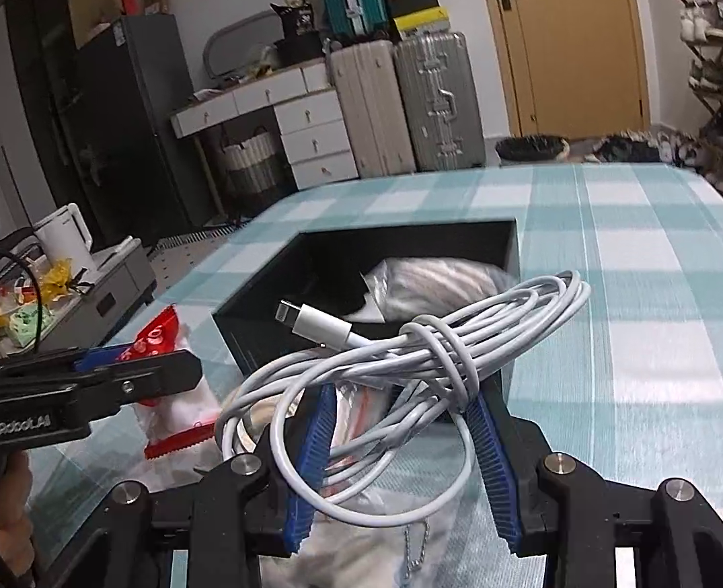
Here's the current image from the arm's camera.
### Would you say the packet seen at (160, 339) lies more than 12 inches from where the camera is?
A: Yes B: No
B

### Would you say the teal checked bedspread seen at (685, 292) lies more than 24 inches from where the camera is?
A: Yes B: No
B

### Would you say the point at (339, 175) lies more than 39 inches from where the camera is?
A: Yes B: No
A

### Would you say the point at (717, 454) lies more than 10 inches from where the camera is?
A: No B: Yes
A

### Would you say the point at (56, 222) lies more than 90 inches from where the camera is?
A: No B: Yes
A

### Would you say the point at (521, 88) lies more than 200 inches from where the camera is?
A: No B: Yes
A

